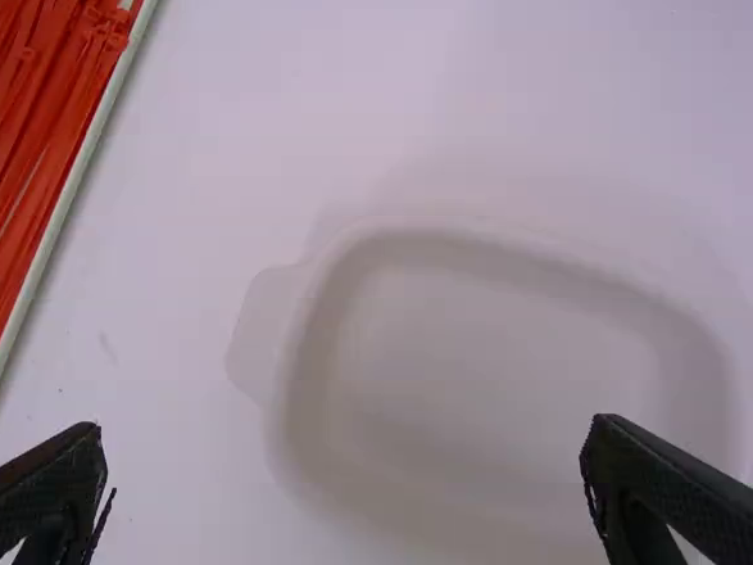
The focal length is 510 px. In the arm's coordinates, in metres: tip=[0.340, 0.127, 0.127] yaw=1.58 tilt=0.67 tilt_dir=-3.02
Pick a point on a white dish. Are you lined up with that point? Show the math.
White dish: pixel (484, 374)
Going straight down, the gripper lands at: (376, 401)
Error right in the image ~ 0.054 m
Error up in the image ~ 0.013 m
Image right, in the arm's axes = (cos(yaw), sin(yaw)) = (cos(1.58), sin(1.58)) = (-0.009, 1.000)
Image up, in the arm's axes = (-sin(yaw), cos(yaw)) = (-1.000, -0.009)
Move = error right * image right + error up * image up = 0.054 * (-0.009, 1.000) + 0.013 * (-1.000, -0.009) = (-0.013, 0.054) m
New position = tip + move = (0.340, 0.127) + (-0.013, 0.054) = (0.327, 0.181) m
Length of the move = sqrt((-0.013)**2 + 0.054**2) = 0.056 m
Lined up (within 0.02 m)? 0.056 >= 0.02, so no
